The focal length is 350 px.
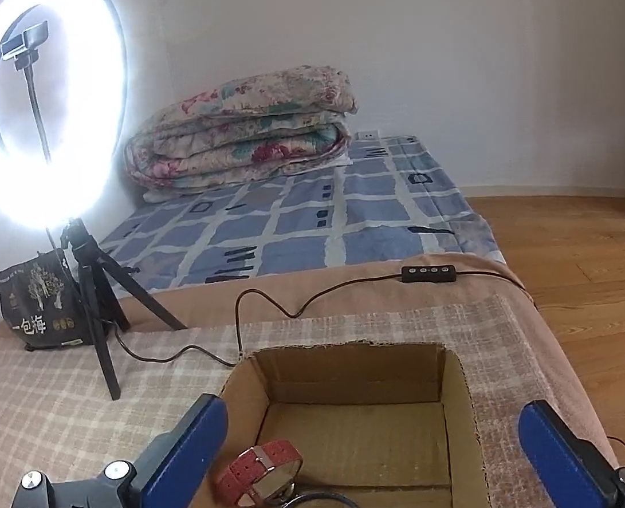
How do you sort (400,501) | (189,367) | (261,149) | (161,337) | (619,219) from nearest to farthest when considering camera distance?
1. (400,501)
2. (189,367)
3. (161,337)
4. (261,149)
5. (619,219)

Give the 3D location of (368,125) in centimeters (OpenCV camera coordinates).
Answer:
(21.9, -54.9, 142.0)

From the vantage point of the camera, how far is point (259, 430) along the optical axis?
27.3cm

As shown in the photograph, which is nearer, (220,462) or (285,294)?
(220,462)

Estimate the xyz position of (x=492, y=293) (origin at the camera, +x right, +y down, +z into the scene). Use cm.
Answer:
(21.6, 4.5, 38.5)

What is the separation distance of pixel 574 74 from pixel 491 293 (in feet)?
4.867

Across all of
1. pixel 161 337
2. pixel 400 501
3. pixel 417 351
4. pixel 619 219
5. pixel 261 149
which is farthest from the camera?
pixel 619 219

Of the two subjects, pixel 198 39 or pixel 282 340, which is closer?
pixel 282 340

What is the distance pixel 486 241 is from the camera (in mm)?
514

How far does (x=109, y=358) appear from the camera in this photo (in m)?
0.358

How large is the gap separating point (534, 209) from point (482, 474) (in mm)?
1485

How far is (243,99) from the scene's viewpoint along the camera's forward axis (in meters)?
0.932

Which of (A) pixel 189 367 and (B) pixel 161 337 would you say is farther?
(B) pixel 161 337

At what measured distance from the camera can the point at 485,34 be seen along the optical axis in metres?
1.136

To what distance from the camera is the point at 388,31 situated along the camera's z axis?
1206 mm

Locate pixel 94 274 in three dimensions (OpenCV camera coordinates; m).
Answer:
(-0.275, 0.017, 0.380)

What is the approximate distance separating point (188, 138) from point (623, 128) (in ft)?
6.293

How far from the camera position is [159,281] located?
0.604 metres

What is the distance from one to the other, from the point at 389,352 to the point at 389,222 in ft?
1.372

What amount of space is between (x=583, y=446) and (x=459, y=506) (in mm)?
154

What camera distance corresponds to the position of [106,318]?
1.548ft

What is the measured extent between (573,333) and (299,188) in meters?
0.798

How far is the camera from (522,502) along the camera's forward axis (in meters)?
0.161
